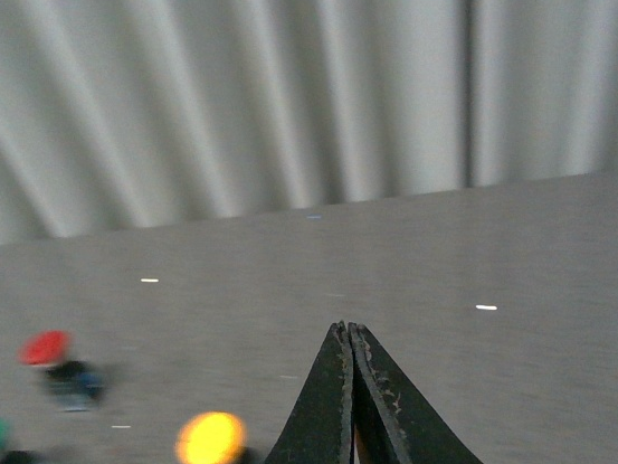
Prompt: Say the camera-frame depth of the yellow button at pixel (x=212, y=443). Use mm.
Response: about 283 mm

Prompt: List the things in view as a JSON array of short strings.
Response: ["light grey curtain", "grey surface", "red round-topped object with a dark base", "yellow round-topped object", "green object at the left edge", "dark gripper fingers"]

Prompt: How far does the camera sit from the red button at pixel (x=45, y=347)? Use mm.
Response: about 396 mm

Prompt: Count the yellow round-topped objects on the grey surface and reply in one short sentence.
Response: There is one yellow round-topped object.

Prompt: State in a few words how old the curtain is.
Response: Can't tell its age from the photo.

